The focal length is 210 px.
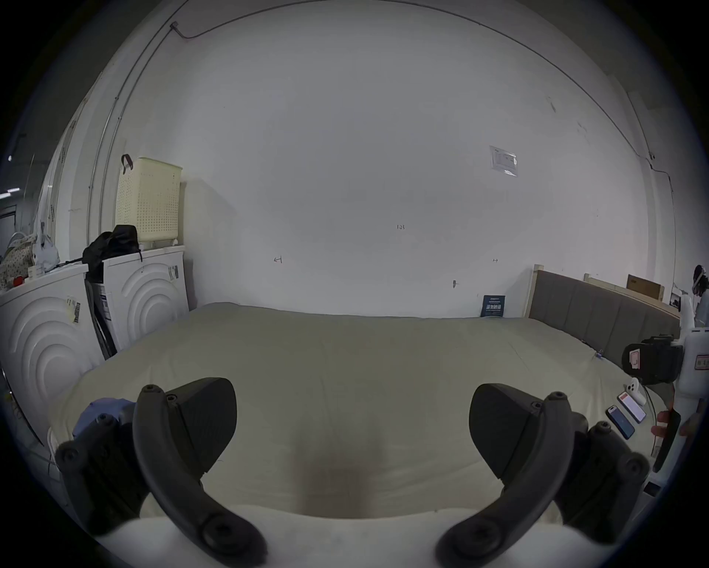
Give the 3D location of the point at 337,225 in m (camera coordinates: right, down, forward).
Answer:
(-0.089, -0.302, 1.033)

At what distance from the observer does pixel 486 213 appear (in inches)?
39.77

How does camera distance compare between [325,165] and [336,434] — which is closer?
[336,434]

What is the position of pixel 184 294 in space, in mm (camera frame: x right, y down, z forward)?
(-1010, 55, 978)

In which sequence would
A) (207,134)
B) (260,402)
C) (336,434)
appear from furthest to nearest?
1. (207,134)
2. (260,402)
3. (336,434)

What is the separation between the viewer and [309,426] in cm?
36.9

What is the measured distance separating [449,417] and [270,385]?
0.457 metres

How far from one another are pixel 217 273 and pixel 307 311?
1.993 ft

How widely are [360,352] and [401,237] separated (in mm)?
631

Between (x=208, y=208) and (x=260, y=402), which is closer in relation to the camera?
(x=260, y=402)

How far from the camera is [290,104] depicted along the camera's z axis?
871mm

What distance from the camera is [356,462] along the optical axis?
0.290m

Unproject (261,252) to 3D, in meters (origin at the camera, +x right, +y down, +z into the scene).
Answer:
(-0.512, -0.176, 1.065)

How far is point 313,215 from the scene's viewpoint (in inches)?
40.24

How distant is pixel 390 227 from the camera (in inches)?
40.70

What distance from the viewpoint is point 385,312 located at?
1124 mm

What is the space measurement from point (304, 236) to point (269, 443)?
0.930 m

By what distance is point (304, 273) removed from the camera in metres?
1.085

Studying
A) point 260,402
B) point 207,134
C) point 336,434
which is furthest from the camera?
point 207,134

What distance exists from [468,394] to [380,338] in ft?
1.365

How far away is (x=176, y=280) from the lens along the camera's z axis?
2.943 feet

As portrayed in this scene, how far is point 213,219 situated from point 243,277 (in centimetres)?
40.4

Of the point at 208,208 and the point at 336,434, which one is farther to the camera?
the point at 208,208
